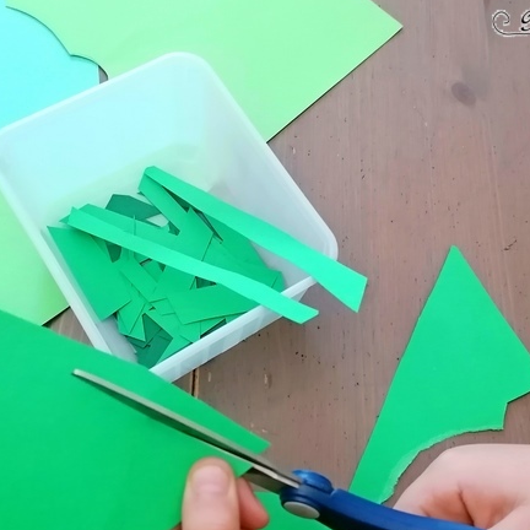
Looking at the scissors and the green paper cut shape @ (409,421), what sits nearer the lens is the scissors.
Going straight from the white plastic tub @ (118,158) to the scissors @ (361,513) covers 235 millimeters.
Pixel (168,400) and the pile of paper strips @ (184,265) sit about 145 millimeters from each other.
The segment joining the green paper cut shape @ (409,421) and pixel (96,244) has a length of 168 millimeters.
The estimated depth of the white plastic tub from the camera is 533 millimeters.
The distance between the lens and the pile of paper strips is 516 millimeters.
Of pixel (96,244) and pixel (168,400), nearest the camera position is pixel (168,400).
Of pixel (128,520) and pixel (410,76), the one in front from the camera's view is pixel (128,520).
